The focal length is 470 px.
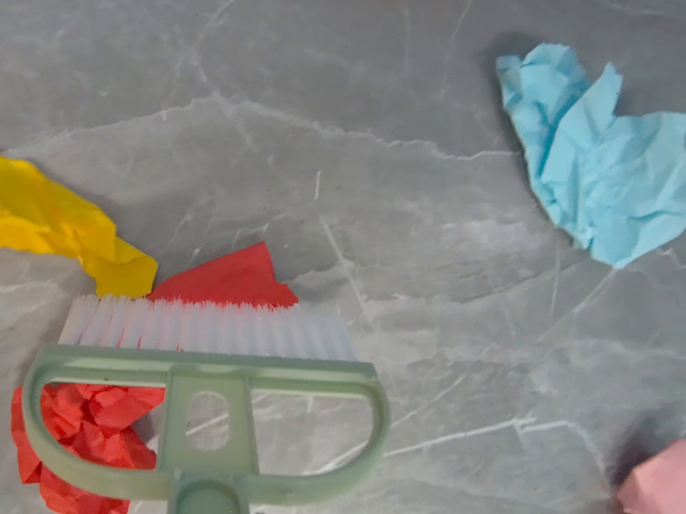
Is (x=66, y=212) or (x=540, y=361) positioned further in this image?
(x=540, y=361)

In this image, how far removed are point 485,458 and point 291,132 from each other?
0.497ft

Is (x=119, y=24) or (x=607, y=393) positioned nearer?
(x=119, y=24)

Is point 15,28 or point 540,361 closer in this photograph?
point 15,28

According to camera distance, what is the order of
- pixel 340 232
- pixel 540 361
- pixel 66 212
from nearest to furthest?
pixel 66 212, pixel 340 232, pixel 540 361

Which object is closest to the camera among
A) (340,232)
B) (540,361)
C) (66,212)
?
(66,212)

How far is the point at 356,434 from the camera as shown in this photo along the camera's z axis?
0.672 ft

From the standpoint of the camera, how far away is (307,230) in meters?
0.204

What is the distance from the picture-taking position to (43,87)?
6.94 inches

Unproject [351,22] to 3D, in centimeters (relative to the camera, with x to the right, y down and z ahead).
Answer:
(0.1, -9.4, 21.5)

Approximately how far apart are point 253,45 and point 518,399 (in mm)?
179

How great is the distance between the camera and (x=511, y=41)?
9.19 inches

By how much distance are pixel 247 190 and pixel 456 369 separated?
0.370 feet

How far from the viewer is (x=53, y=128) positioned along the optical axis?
0.177m

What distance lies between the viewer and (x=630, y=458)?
237mm

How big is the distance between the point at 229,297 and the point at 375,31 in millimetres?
124

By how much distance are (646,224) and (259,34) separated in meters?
0.173

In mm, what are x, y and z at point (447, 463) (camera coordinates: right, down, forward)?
(40, 81, 215)

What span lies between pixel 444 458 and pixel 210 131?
16.1 cm

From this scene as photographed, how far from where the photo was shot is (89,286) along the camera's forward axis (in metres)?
0.177

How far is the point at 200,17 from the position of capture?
197mm

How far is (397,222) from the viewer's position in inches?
8.47

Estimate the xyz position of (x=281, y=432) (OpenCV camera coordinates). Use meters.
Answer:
(-0.026, 0.068, 0.196)
